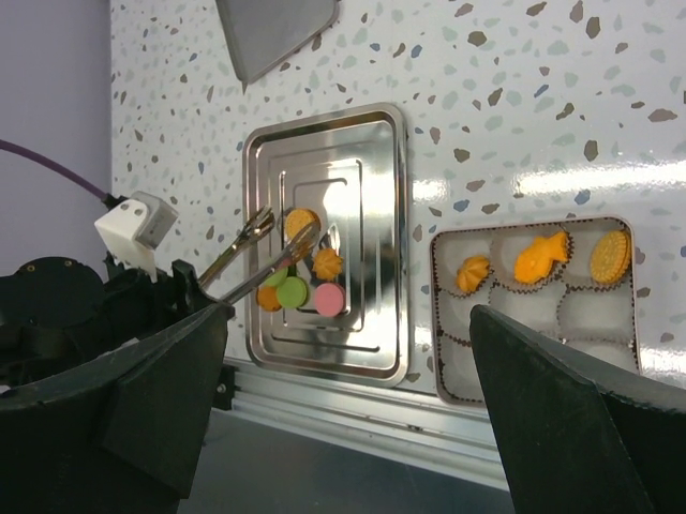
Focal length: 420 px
Input: If the photo were mistakenly rotated 180 degrees and then flipped top-to-bottom, which side of centre would the orange fish-shaped cookie near column 534, row 262 be on, left or right?
1) left 2) right
Output: 1
Input: When the orange fish-shaped cookie near column 534, row 262 and the orange round sandwich cookie near column 298, row 218 are slid together sideways, which edge of the orange fish-shaped cookie near column 534, row 262 makes contact, right or left?
1) left 2) right
Output: 1
